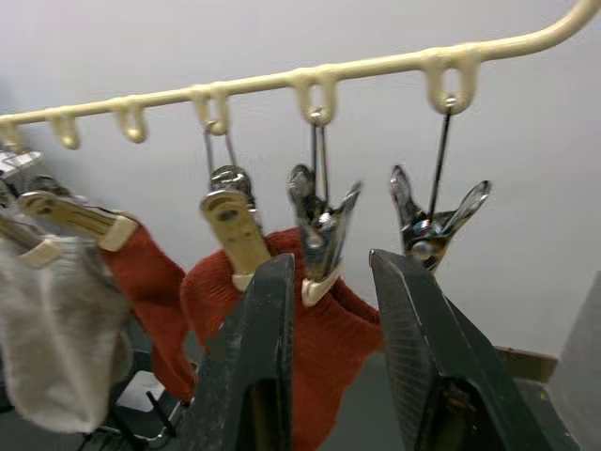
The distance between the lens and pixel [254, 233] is 6.0 inches.
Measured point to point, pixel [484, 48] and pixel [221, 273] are 5.4 inches apart.
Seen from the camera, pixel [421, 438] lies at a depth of 2.7 inches.
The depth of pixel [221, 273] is 6.5 inches.
